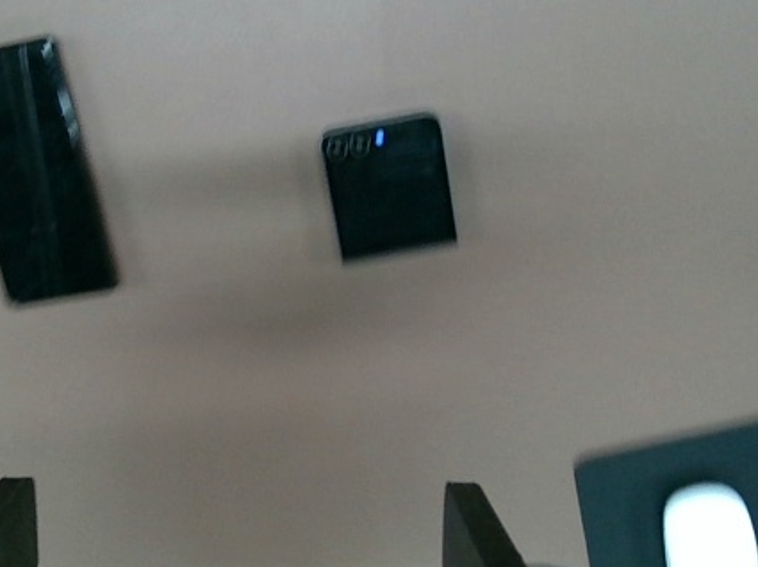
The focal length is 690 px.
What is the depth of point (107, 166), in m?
0.422
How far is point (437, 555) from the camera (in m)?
0.493
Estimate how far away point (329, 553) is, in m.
0.495
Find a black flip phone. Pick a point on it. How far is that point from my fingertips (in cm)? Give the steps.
Where the fingertips would meet: at (242, 497), depth ≈ 16.4 cm
Black flip phone: at (391, 186), depth ≈ 41.1 cm
Ahead = object depth − fingertip depth = 41.1 − 16.4 = 24.7 cm
Right of the fingertips ≈ 7.3 cm
Down from the fingertips ≈ -9.2 cm
Distance = √(ahead² + right² + down²) = √(24.7² + 7.3² + (-9.2)²) = 27.3 cm
